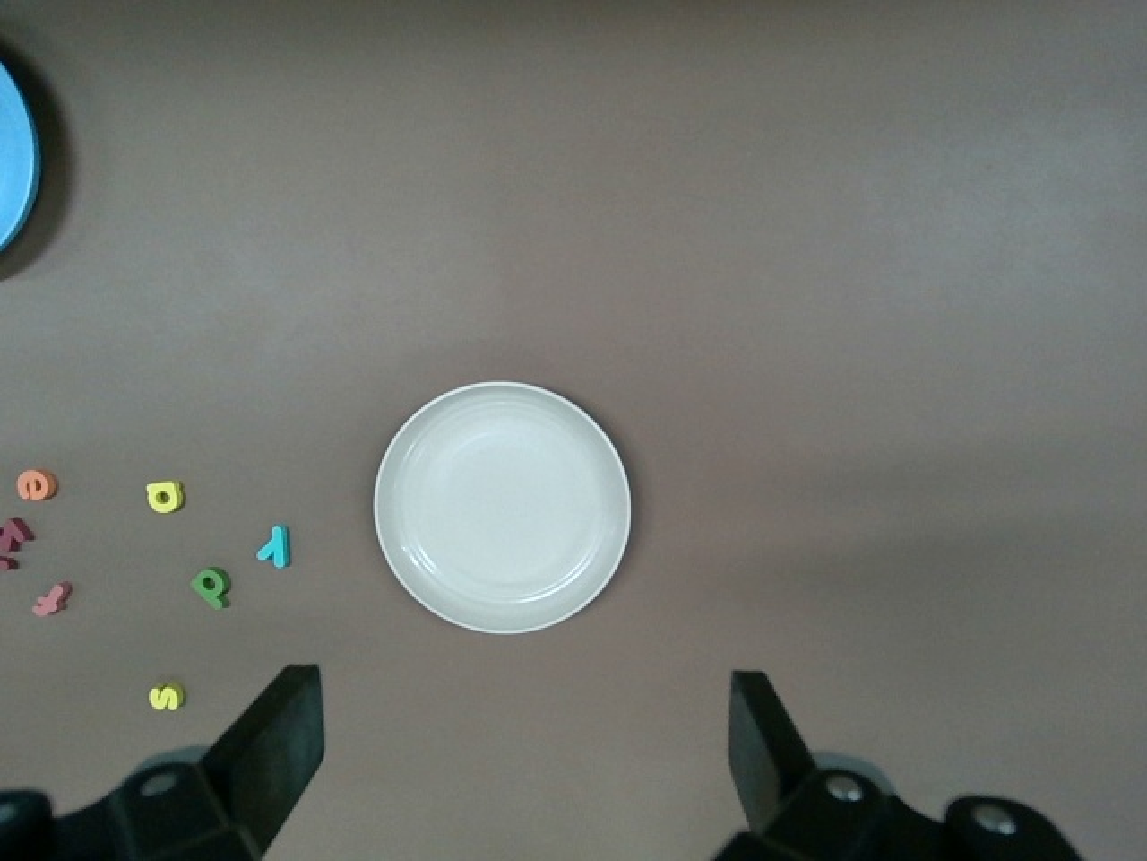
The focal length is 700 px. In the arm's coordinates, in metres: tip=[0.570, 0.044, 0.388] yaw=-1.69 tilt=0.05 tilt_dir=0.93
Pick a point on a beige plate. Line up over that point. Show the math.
Beige plate: pixel (502, 506)
Where the gripper would land: (579, 464)
Offset right in the picture ≈ -0.060 m
Offset up in the picture ≈ -0.034 m
Picture right, in the arm's axes = (cos(yaw), sin(yaw)) = (cos(-1.69), sin(-1.69)) = (-0.119, -0.993)
Picture up, in the arm's axes = (-sin(yaw), cos(yaw)) = (0.993, -0.119)
Move = offset right * picture right + offset up * picture up = -0.060 * (-0.119, -0.993) + (-0.034) * (0.993, -0.119) = (-0.027, 0.064) m
New position = tip + move = (0.570, 0.044) + (-0.027, 0.064) = (0.543, 0.108) m
Length of the move = sqrt((-0.027)^2 + 0.064^2) = 0.069 m
Lined up before moving (within 0.02 m)? 0.069 >= 0.02, so no
